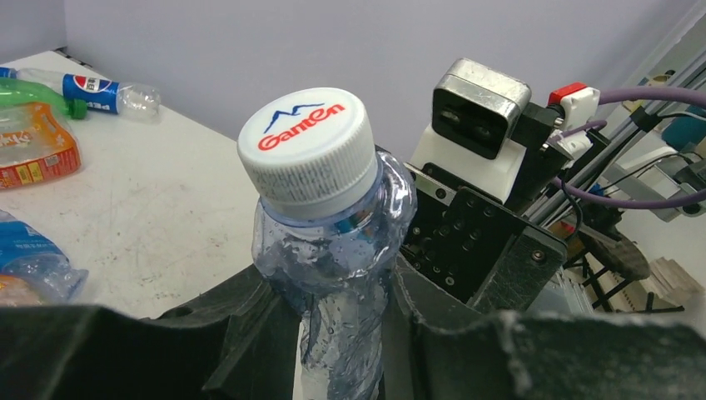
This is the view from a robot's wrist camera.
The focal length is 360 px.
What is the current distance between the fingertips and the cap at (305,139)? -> 0.075 m
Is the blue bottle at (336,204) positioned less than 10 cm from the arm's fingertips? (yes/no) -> yes
